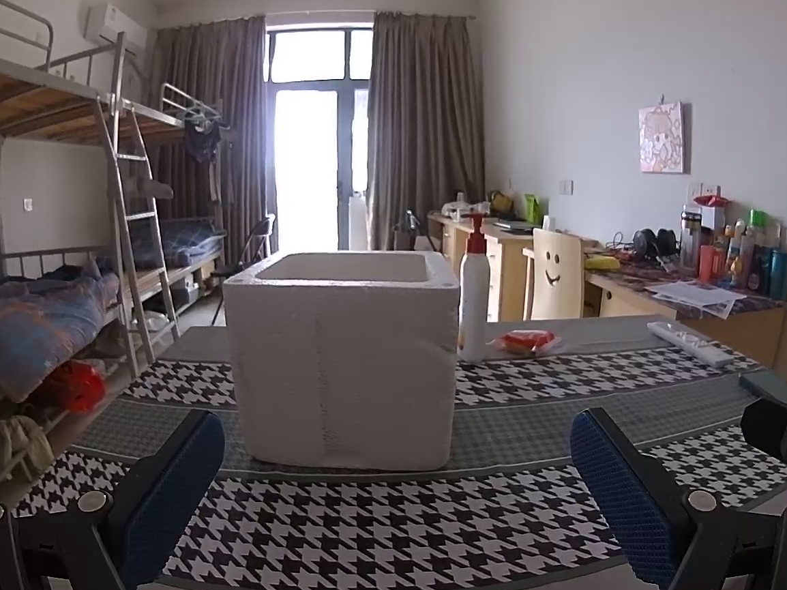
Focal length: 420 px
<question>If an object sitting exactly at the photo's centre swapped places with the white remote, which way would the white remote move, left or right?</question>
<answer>left</answer>
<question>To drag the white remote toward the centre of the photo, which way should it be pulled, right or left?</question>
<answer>left</answer>
